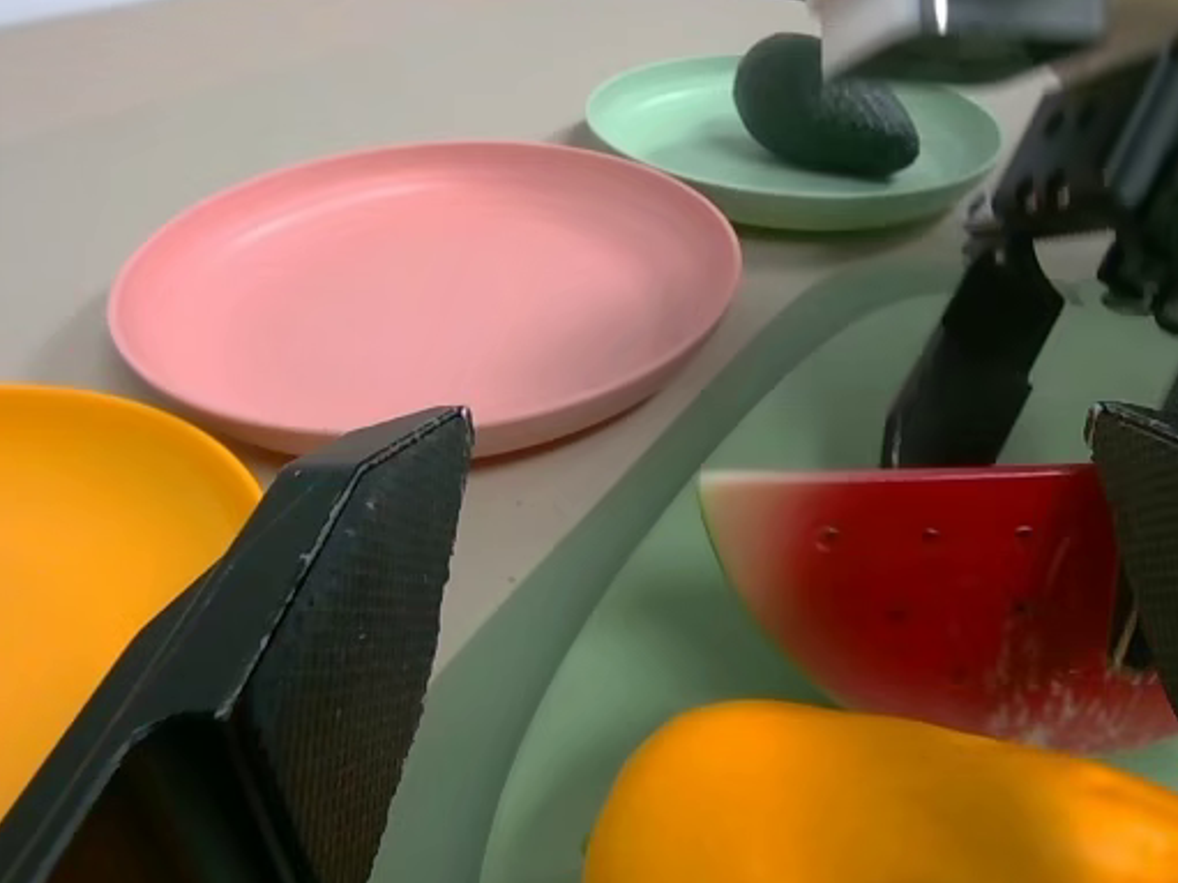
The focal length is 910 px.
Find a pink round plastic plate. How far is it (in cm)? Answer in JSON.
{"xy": [529, 284], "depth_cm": 31.9}
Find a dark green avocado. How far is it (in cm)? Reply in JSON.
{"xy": [842, 127], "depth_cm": 39.0}
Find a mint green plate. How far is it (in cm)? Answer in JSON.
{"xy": [667, 116], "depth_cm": 46.0}
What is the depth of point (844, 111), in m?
0.389
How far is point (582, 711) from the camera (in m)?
0.170
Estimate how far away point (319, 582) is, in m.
0.065
